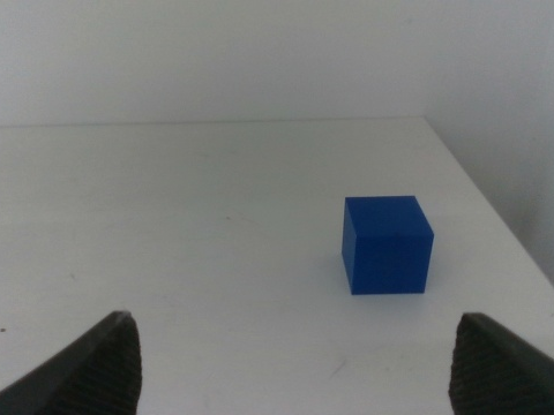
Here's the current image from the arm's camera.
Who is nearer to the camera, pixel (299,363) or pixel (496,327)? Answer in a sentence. Checking pixel (299,363) against pixel (496,327), the one with less depth is pixel (496,327).
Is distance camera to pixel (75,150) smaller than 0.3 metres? no
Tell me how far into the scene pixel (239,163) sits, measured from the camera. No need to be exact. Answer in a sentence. By my estimate, pixel (239,163) is 0.54 metres from the camera.
